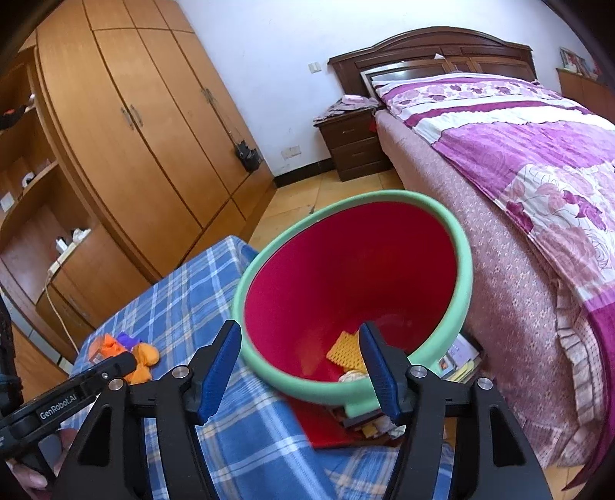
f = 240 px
Can you tell me whether point column 438, row 371 or point column 143, row 366 is closer to the camera? Going with point column 438, row 371.
Of point column 221, row 427 and point column 138, row 263, which one is farther from the camera? Point column 138, row 263.
For my depth test, please say which of point column 340, row 117 and point column 326, row 243 is the farther object. My answer is point column 340, row 117.
Let me know the depth of point column 428, row 95. (in centimetres) Point column 428, row 95 sits about 107.0 cm away.
